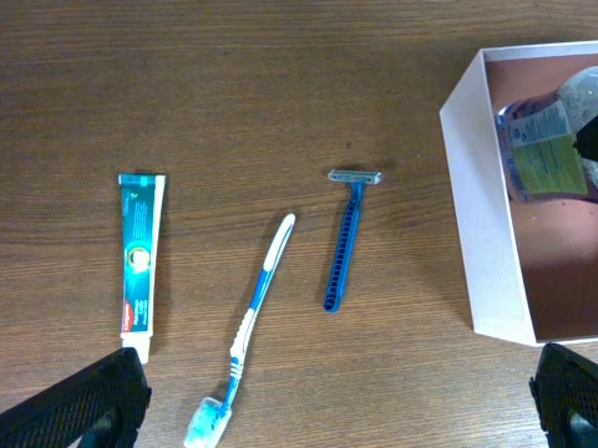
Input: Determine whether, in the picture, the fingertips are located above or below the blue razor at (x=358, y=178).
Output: below
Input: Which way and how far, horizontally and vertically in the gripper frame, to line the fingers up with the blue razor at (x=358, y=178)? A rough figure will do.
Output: 1cm to the right and 4cm down
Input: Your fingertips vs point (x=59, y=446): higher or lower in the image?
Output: higher
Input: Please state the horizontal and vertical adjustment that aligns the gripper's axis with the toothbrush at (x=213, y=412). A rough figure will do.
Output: 9cm to the left and 18cm down
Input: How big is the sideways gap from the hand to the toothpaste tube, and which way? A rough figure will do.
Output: 16cm to the left
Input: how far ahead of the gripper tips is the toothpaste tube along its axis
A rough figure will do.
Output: 23cm
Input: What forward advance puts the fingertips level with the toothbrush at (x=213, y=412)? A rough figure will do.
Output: 13cm
